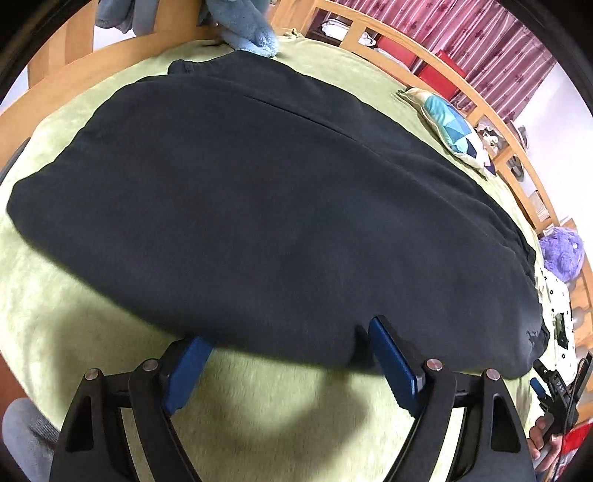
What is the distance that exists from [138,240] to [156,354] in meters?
0.062

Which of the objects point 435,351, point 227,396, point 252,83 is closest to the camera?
point 227,396

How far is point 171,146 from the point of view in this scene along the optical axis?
0.430ft

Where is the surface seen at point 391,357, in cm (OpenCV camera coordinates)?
(4.3, 4.3, 8.6)

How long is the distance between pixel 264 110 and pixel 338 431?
0.807ft

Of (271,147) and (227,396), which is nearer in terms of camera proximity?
(227,396)

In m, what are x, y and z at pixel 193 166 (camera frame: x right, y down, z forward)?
(-0.066, -0.061, 0.133)

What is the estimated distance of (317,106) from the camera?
0.255 m

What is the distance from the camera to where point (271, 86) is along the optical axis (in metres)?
0.245

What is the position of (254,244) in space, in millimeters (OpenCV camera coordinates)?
(-22, -8, 130)

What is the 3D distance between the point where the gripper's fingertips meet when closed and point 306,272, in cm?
2.8

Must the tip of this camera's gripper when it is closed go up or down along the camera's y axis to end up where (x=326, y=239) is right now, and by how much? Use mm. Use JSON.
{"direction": "up", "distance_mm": 47}

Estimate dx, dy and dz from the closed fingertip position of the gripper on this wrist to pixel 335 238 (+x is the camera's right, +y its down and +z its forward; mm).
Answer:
(29, -48, 22)

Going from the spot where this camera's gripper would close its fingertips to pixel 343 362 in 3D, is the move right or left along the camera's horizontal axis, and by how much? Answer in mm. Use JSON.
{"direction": "right", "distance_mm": 30}

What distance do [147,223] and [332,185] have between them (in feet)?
0.445

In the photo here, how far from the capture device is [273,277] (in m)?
0.125

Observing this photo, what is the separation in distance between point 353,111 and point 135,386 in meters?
0.386

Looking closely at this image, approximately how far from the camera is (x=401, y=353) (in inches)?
3.16

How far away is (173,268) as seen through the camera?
0.107 meters

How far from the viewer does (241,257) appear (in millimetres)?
124

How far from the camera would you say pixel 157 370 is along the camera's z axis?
0.065 metres

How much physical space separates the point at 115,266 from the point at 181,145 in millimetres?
95

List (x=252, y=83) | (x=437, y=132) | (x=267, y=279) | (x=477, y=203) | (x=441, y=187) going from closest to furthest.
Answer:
(x=267, y=279), (x=252, y=83), (x=441, y=187), (x=477, y=203), (x=437, y=132)

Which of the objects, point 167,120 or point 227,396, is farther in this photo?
point 167,120

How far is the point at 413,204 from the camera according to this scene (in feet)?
0.662

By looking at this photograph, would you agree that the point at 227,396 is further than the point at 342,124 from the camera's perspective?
No

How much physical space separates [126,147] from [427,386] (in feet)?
0.704
